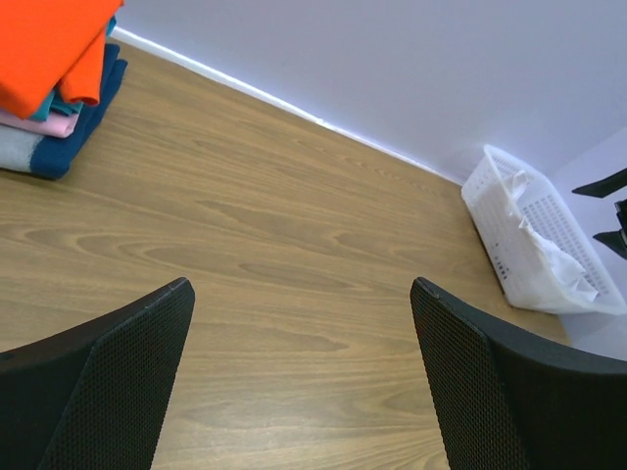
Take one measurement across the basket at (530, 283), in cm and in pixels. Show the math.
Real size ≈ 31.8 cm
Edge pixels: (482, 160), (574, 313)
Size in pixels = √((574 - 482)² + (313 - 160)²) = 179 px
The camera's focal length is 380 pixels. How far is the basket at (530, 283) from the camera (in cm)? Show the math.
Distance from the camera = focal length · real size / size in pixels = 380 · 31.8 / 179 = 67.5 cm
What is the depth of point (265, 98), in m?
0.610
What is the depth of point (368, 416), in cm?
39.9
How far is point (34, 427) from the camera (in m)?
0.067
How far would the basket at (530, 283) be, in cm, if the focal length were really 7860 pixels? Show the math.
Distance from the camera = focal length · real size / size in pixels = 7860 · 31.8 / 179 = 1396.4 cm
